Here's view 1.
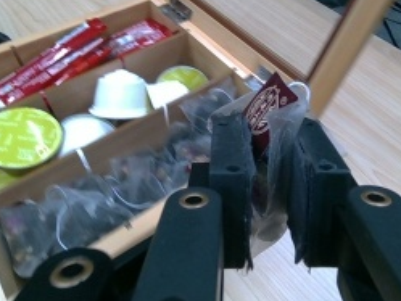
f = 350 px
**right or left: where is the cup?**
left

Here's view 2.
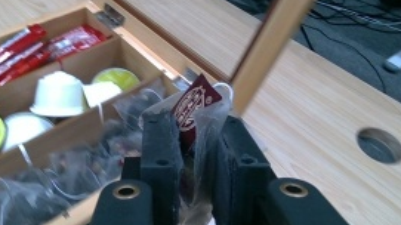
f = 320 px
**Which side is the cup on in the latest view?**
left

